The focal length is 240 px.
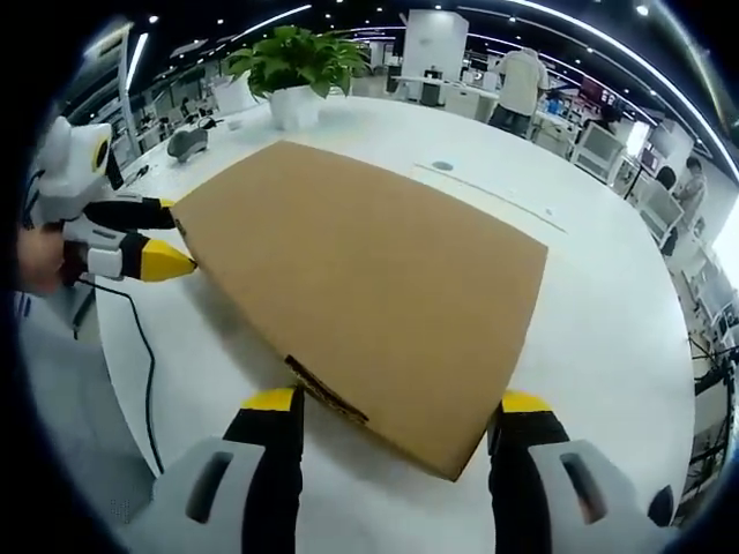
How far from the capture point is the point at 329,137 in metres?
0.47

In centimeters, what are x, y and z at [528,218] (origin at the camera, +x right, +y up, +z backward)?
(21.8, 9.9, -32.5)

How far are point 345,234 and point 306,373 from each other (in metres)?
0.08

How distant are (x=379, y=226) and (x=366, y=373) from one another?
0.08 metres

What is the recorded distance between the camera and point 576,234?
0.32m

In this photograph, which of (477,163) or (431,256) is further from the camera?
(477,163)

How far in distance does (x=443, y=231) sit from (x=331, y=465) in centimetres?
16.9

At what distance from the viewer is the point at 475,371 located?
0.299ft

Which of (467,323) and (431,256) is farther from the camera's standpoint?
(431,256)

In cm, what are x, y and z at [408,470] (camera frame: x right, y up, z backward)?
(1.3, -12.8, -12.9)

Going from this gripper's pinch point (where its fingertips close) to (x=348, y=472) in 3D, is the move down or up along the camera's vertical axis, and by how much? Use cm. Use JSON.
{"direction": "down", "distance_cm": 7.3}

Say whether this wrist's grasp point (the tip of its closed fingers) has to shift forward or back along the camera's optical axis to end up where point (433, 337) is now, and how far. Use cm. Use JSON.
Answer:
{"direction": "back", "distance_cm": 2.9}

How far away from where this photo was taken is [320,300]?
105mm

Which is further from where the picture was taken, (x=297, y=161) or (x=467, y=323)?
(x=297, y=161)

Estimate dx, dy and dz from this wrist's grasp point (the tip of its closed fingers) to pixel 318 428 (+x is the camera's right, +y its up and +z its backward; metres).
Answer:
(-0.061, -0.048, -0.016)

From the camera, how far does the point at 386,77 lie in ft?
12.93

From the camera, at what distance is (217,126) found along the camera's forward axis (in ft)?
2.21

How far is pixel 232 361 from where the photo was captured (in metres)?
0.16

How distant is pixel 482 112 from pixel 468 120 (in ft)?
7.48

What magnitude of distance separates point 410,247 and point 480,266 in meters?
0.04

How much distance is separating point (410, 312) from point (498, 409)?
0.06 meters

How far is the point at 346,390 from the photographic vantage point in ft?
0.28

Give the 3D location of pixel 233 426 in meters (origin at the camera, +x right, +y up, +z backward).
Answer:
(-0.057, -0.053, -0.064)

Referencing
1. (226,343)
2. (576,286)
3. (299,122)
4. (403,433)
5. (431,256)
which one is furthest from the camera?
(299,122)

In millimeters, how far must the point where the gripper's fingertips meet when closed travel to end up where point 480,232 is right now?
97

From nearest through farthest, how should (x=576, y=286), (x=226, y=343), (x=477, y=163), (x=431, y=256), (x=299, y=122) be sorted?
(x=431, y=256)
(x=226, y=343)
(x=576, y=286)
(x=477, y=163)
(x=299, y=122)

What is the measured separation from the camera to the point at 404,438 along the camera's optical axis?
7.6 centimetres
